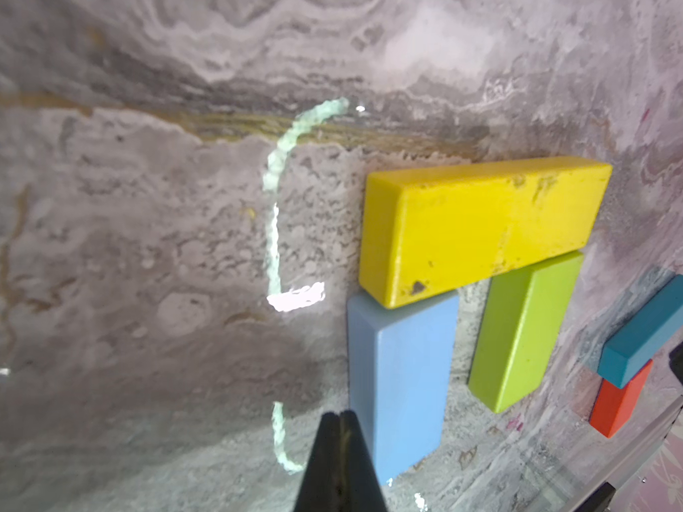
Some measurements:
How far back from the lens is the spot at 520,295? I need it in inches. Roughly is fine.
5 in from the camera.
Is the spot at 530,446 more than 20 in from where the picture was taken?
no
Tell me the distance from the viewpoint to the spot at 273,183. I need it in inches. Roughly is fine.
Roughly 3 in.
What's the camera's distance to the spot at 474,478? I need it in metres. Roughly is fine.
That's 0.19 m.
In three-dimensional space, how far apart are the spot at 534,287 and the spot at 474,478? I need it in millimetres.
It's about 133 mm.
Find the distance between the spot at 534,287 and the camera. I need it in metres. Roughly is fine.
Around 0.11 m.
